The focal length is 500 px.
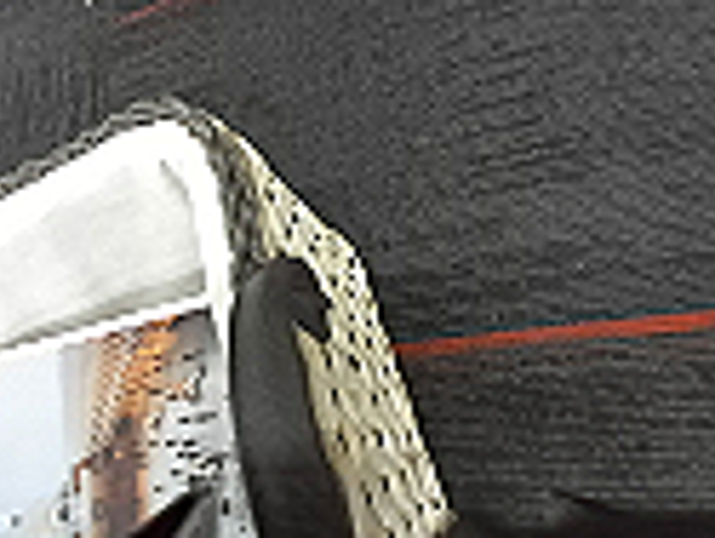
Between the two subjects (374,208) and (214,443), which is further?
(374,208)

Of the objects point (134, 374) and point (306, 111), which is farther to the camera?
point (306, 111)

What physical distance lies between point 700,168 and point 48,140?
0.483 metres

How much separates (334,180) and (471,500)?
0.686ft

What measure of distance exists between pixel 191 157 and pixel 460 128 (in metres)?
0.209

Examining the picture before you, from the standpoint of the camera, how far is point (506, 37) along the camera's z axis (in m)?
0.333

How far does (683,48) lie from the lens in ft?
0.994

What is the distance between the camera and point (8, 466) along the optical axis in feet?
0.755

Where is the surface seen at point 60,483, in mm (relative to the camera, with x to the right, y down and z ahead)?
(-139, 101, 219)

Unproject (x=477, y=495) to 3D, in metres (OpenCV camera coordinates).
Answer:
(0.063, 0.119, 0.269)

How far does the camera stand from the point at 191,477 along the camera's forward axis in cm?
20.2

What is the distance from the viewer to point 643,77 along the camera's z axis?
0.304 m

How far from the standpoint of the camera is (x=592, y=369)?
272 millimetres

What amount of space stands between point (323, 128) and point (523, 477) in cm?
24.9

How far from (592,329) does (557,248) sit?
47 millimetres

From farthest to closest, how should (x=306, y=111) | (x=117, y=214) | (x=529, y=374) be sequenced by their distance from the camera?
(x=306, y=111) → (x=529, y=374) → (x=117, y=214)

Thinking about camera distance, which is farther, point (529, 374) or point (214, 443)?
point (529, 374)

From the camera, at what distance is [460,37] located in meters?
0.341

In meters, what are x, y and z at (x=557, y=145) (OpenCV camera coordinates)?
(0.116, -0.072, 0.307)

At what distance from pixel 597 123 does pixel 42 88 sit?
462 millimetres

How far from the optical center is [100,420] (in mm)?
222

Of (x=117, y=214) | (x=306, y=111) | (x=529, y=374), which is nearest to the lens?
(x=117, y=214)

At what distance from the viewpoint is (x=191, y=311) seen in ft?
0.739
